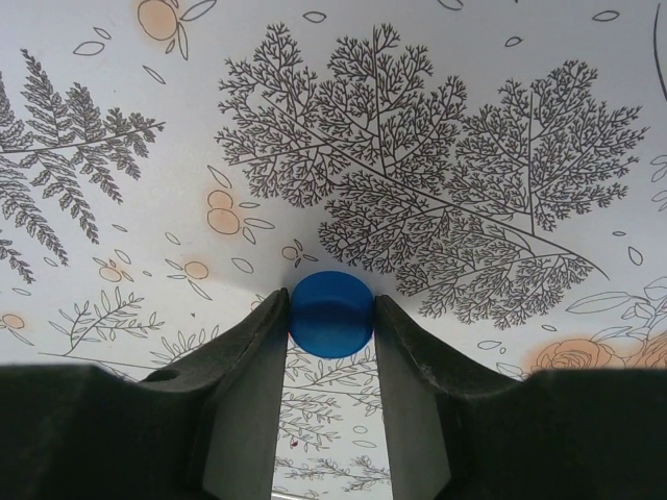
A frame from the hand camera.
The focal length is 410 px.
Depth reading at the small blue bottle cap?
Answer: 13.6 centimeters.
